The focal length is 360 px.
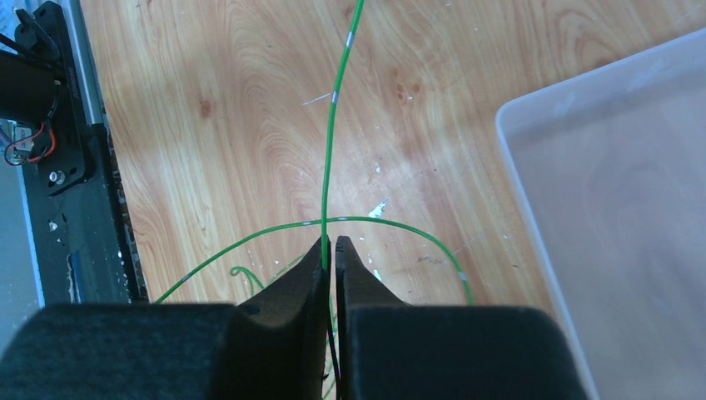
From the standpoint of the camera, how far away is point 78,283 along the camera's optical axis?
348 millimetres

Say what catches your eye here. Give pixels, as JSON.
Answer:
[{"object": "green cable", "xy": [330, 126]}]

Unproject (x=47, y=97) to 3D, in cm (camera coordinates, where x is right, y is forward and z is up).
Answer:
(-29.7, 34.8, 9.8)

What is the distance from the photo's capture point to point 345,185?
250mm

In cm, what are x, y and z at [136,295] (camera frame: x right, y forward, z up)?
(-19.9, 33.1, -9.1)

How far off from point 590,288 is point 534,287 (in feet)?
0.090

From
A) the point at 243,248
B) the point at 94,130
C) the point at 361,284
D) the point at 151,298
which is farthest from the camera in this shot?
the point at 94,130

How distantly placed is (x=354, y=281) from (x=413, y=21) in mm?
202

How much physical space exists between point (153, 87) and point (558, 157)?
1.090 feet

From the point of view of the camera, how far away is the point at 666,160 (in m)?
0.183

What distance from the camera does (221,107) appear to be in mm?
295

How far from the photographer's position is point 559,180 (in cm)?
20.1

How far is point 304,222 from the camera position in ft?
0.856

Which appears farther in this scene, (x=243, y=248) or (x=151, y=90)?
(x=151, y=90)

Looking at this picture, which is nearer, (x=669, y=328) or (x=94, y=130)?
(x=669, y=328)

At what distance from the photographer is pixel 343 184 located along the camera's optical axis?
250 millimetres

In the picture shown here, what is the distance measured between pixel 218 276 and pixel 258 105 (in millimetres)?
140

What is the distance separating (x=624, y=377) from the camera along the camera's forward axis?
18.6 cm
